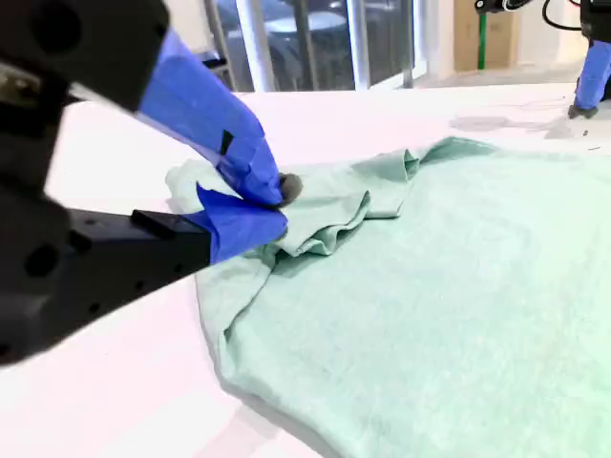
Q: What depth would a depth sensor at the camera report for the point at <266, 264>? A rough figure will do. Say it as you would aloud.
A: Nineteen centimetres.
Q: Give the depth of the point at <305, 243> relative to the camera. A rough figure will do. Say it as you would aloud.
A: Nineteen centimetres.
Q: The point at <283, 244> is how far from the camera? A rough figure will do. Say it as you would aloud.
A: Nineteen centimetres.
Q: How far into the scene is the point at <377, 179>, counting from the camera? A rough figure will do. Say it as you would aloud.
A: Twenty-six centimetres.
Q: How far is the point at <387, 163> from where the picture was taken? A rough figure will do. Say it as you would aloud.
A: Twenty-seven centimetres.
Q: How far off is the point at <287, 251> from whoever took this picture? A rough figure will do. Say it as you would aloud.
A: Nineteen centimetres.
